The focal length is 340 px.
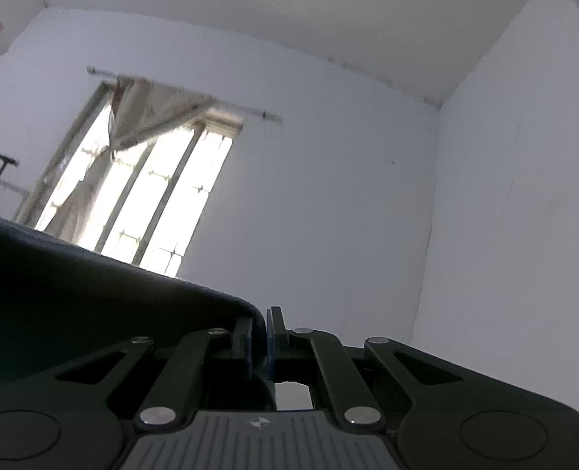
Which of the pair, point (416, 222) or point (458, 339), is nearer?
point (458, 339)

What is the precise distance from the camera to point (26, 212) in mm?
1445

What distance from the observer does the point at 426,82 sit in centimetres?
197.3

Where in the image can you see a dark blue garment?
(40,289)

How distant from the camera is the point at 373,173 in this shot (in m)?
1.84

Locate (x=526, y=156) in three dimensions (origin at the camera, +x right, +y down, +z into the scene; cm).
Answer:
(94.7, -30.2, 112.7)

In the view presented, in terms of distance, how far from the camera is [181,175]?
1.77 m

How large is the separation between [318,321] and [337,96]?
1.30 meters

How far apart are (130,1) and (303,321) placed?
7.675 feet

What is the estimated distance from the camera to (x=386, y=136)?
194.4 cm

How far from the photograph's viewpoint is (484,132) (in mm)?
1486

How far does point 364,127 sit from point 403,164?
12.12 inches

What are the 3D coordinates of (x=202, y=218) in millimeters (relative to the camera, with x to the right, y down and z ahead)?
(-406, -76, 1601)

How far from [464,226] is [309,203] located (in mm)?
760

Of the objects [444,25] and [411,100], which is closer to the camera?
[444,25]

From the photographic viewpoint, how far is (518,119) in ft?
3.98

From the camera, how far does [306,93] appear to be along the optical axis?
1.94 m

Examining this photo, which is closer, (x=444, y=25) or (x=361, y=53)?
(x=444, y=25)
